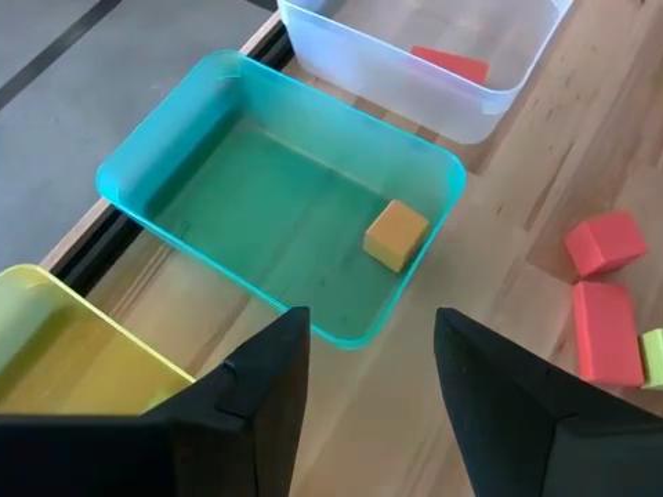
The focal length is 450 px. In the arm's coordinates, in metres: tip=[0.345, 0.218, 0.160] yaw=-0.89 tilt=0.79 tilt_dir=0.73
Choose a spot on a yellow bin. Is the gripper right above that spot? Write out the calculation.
Yellow bin: pixel (25, 347)
Where the gripper would land: (370, 408)
Gap right in the image: about -0.207 m
Gap up in the image: about 0.032 m
Image right, in the arm's axes = (cos(yaw), sin(yaw)) = (cos(-0.89), sin(-0.89)) = (0.629, -0.777)
Image up, in the arm's axes = (-sin(yaw), cos(yaw)) = (0.777, 0.629)
Move = gap right * image right + gap up * image up = -0.207 * (0.629, -0.777) + 0.032 * (0.777, 0.629) = (-0.105, 0.181) m
New position = tip + move = (0.345, 0.218) + (-0.105, 0.181) = (0.240, 0.399) m
Distance to move = sqrt((-0.105)^2 + 0.181^2) = 0.209 m
Lined up (within 0.02 m)? 0.209 >= 0.02, so no
